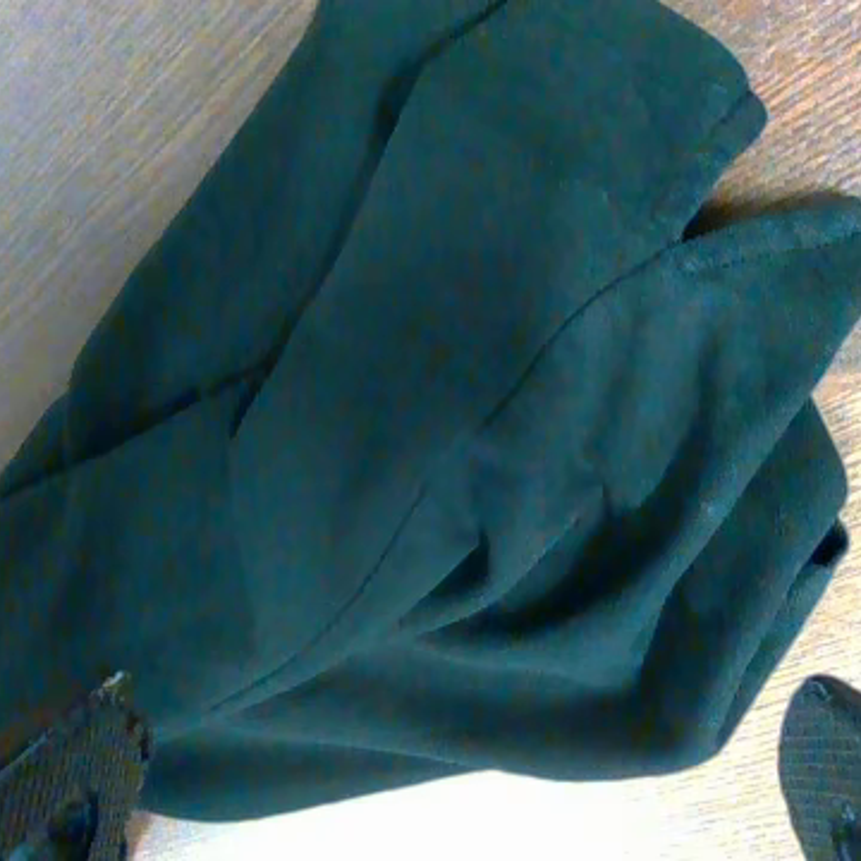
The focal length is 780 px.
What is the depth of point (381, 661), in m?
0.251
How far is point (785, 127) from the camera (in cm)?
19.7
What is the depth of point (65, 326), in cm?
32.0
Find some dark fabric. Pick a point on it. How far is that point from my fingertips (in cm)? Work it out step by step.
Where the fingertips would meet: pixel (460, 712), depth ≈ 9.5 cm
Dark fabric: pixel (417, 493), depth ≈ 22.3 cm
Forward = object depth - fingertip depth = 22.3 - 9.5 = 12.8 cm
Right of the fingertips ≈ -1.3 cm
Down from the fingertips ≈ -1.6 cm
Distance = √(forward² + right² + down²) = √(12.8² + (-1.3)² + (-1.6)²) = 13.0 cm
